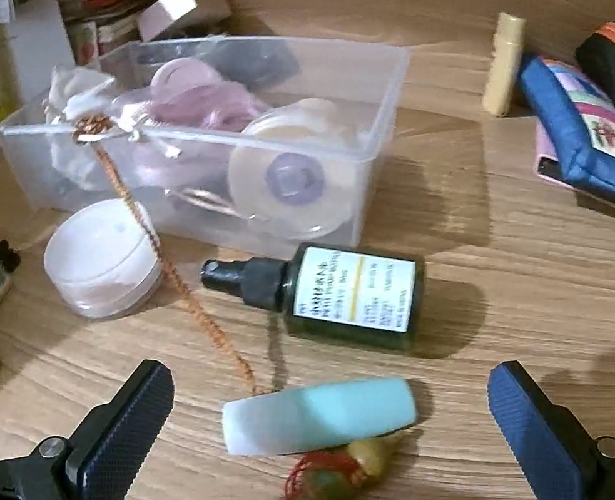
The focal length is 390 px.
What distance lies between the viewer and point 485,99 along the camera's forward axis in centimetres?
32.6

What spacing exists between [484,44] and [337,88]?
17.8 centimetres

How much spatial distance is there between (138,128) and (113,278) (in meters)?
0.070

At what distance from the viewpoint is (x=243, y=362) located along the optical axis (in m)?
0.152

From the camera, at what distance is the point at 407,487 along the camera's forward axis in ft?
0.392

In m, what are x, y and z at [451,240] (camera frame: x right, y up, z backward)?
(0.082, 0.006, -0.209)

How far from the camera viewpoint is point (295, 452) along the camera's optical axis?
124 millimetres

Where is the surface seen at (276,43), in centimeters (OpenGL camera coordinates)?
(-2.5, 15.7, -26.5)

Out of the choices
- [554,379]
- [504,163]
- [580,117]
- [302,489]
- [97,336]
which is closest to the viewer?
[302,489]

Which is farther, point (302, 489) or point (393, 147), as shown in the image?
point (393, 147)

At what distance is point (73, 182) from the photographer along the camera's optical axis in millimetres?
214

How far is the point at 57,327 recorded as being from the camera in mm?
175

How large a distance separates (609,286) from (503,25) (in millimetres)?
235

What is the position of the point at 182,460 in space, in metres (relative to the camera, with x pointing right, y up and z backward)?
(-0.050, -0.081, -0.130)

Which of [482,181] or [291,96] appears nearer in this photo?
[482,181]

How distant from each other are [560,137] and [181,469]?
0.914ft

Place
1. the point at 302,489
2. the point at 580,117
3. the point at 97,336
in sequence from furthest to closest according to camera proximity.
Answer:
the point at 580,117, the point at 97,336, the point at 302,489

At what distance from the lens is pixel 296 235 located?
0.608 ft

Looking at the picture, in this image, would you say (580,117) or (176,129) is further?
(580,117)

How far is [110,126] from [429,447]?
7.77 inches

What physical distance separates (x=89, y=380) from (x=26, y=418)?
0.042m

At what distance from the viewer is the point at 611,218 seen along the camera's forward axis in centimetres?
21.9

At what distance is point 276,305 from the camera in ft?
0.517
